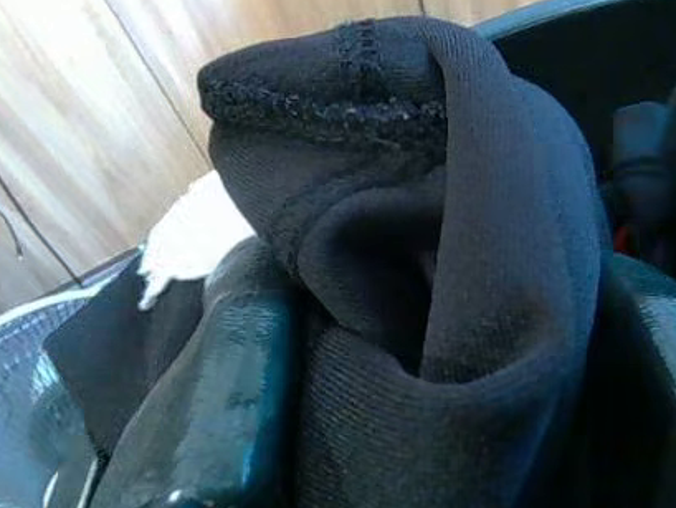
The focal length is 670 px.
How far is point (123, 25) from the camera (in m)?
0.91
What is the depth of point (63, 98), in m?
0.93
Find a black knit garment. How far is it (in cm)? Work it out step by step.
Pixel: (410, 179)
Endpoints: (307, 332), (597, 276)
Size in pixels = √((597 - 307)² + (332 - 276)²) = 295 px
Actual size ≈ 3.2 cm
Distance from the camera = focal length · actual size / size in pixels = 670 · 3.2 / 295 = 7.3 cm
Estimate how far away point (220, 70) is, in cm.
8.6
